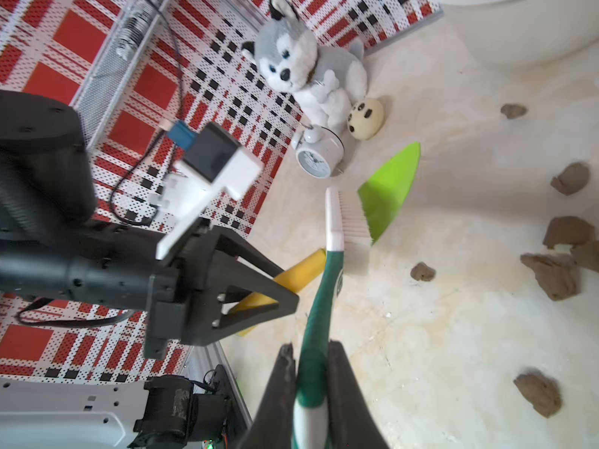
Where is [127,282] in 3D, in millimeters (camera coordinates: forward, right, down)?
(177, -117, 37)

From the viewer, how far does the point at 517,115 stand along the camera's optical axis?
0.844 ft

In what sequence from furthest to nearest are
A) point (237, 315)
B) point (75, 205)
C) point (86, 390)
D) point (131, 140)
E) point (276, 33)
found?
point (131, 140) → point (276, 33) → point (86, 390) → point (237, 315) → point (75, 205)

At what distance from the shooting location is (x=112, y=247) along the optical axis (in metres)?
0.18

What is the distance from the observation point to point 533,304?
0.20 metres

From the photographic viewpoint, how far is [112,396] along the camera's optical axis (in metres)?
0.36

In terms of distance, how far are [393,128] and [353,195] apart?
264 mm

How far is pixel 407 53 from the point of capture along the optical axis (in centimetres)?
45.4

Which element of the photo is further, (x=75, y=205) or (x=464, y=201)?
(x=464, y=201)

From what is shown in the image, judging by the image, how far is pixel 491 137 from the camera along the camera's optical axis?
10.76 inches

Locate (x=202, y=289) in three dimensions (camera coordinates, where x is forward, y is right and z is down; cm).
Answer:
(17.2, -6.4, 4.0)

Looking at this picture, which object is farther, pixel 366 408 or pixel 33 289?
pixel 33 289

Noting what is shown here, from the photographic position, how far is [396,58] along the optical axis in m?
0.47

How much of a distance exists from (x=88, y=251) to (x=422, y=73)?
47.9 centimetres

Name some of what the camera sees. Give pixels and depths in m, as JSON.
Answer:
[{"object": "blade", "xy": [391, 195], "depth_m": 0.189}, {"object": "white-headed brush", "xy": [336, 245], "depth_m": 0.147}, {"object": "brush bristles", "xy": [353, 221], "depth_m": 0.169}, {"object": "white alarm clock", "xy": [318, 155], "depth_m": 0.436}]

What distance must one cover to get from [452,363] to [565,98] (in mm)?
260

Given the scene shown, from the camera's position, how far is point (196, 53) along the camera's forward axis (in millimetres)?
624

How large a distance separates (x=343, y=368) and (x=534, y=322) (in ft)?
0.69
